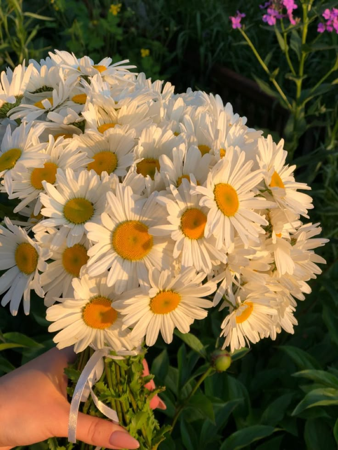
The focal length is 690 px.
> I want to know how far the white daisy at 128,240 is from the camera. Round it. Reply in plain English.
Looks like 61 cm.
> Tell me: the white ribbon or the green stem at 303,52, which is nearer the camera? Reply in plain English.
The white ribbon, I think.
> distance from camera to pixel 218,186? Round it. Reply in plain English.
About 61 cm.
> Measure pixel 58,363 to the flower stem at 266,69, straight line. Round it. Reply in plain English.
Around 54 cm, point to point.
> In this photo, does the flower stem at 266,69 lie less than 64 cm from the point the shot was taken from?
no
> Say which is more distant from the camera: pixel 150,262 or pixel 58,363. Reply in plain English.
pixel 58,363
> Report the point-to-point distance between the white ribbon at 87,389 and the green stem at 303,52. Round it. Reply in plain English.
Close to 59 cm.
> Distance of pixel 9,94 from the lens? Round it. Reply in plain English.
The depth is 70 cm.
